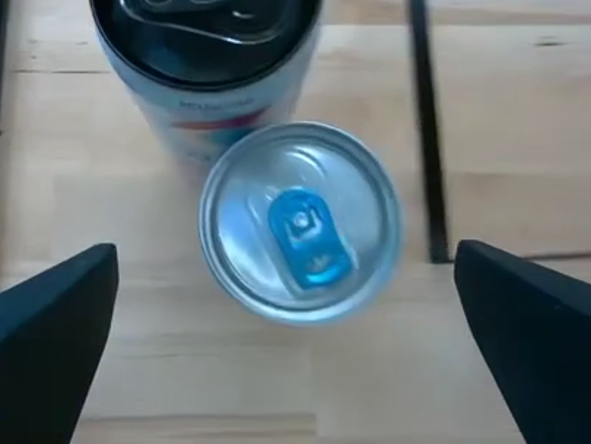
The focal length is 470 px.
Q1. Grasp planning: width of the can at x=299, y=219? (in centimetres) No need to be exact.
A1. 5

Q2. How far into the scene is the can at x=299, y=219, counting from the camera? (in centimetres) No need to be exact.
A2. 12

